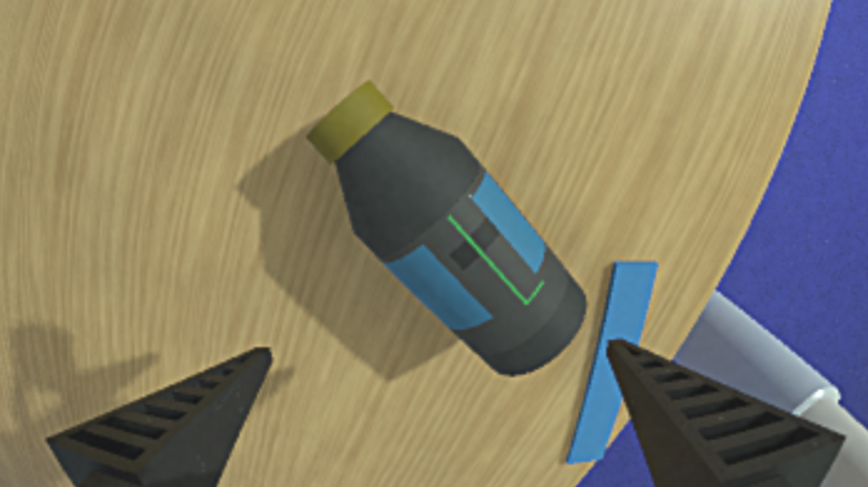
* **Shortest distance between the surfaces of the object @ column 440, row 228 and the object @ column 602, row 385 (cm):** 2.9
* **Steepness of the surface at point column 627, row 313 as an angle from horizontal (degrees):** 0
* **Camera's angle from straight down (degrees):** 21
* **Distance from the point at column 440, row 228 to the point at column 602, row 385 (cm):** 15.0
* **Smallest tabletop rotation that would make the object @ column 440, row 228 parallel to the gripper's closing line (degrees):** 53
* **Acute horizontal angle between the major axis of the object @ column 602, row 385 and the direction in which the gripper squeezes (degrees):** 84
